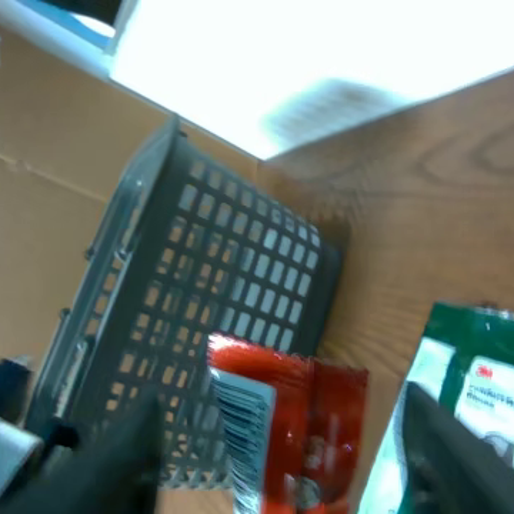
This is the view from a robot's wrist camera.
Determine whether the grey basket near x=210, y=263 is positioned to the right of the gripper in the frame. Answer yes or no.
No
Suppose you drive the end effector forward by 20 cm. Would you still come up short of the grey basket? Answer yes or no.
Yes
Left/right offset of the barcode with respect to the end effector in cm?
0.7 cm to the left
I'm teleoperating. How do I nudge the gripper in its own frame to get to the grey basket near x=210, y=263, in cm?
7.2 cm to the left, 14.8 cm down, 38.6 cm forward
